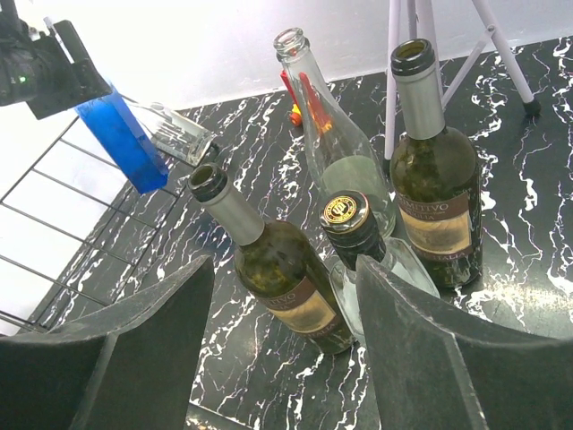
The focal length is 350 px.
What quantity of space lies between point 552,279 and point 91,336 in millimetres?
455

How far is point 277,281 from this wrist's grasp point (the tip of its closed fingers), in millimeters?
151

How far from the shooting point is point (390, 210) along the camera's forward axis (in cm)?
48.5

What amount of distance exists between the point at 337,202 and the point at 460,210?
164mm

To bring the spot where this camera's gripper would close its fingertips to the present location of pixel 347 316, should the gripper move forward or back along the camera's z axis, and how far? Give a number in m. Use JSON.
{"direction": "forward", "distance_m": 0.093}

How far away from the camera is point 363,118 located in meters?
0.683

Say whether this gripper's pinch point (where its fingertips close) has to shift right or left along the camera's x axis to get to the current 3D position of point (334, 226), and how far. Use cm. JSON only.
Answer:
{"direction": "right", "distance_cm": 2.7}

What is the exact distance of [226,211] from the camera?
10.14 inches

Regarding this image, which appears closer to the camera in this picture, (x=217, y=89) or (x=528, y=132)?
(x=528, y=132)

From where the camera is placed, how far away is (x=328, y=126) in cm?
36.9

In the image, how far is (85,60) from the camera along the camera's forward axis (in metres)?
0.474

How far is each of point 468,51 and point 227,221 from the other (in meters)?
0.648

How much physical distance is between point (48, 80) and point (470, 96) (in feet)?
2.081

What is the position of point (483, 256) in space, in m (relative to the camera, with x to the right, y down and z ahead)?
(0.240, 0.046, 0.425)

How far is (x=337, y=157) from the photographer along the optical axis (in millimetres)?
385

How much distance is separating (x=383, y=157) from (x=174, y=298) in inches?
21.76

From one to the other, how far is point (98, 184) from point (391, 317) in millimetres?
993

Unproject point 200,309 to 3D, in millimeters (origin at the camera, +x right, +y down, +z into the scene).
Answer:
(-31, 32, 125)

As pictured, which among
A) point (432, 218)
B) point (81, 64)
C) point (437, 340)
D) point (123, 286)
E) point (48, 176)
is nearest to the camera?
point (437, 340)

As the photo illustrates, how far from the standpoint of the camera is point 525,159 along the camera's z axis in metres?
0.480

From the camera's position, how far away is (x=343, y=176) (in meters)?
0.399

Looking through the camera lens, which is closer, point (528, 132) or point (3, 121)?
point (528, 132)

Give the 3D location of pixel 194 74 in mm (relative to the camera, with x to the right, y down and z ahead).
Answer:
(-254, -395, 960)

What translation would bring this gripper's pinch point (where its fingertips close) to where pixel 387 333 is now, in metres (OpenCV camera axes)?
(0.031, 0.015, -0.045)

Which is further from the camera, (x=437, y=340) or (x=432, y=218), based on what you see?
(x=432, y=218)

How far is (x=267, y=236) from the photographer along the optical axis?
287mm

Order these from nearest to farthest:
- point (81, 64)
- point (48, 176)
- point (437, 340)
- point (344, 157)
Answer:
point (437, 340), point (344, 157), point (81, 64), point (48, 176)
